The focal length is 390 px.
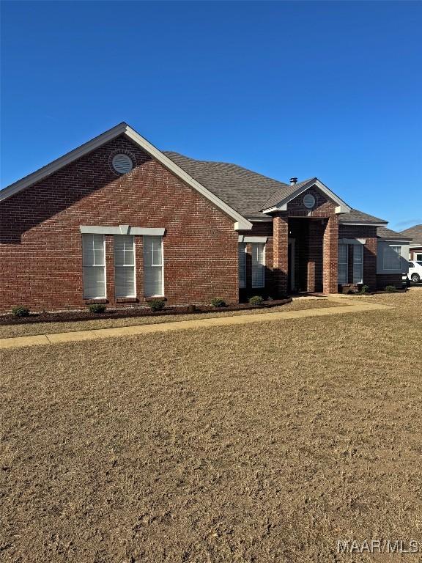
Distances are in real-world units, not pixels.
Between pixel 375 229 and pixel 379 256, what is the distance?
209 centimetres

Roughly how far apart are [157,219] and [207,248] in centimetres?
230

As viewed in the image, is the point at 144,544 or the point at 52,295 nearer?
the point at 144,544

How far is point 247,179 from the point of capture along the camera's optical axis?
78.3 ft

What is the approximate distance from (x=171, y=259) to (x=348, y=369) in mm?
9211

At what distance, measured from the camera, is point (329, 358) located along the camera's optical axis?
8227mm

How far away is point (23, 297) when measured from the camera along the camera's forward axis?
1335 cm

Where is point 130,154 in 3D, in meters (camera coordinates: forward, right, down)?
(14.59, -3.00, -4.71)

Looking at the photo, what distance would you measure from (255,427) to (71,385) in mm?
3284

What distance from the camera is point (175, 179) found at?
15227 mm

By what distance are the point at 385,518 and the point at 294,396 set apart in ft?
9.23

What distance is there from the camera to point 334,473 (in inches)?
152

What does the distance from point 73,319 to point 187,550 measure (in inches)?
424

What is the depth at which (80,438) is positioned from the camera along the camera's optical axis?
4.65 m

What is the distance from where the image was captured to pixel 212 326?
38.9ft

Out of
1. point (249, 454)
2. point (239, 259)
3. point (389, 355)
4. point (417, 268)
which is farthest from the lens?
point (417, 268)

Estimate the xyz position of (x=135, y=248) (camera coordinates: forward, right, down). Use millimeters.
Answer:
(14766, -2842, -1222)

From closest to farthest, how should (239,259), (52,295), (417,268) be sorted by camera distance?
(52,295), (239,259), (417,268)

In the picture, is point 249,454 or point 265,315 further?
point 265,315

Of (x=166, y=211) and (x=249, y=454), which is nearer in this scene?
(x=249, y=454)

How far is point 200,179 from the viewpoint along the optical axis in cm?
2169

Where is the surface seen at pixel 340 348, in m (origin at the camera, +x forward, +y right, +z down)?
(9.07, 2.98, 1.54)

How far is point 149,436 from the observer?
15.4 ft
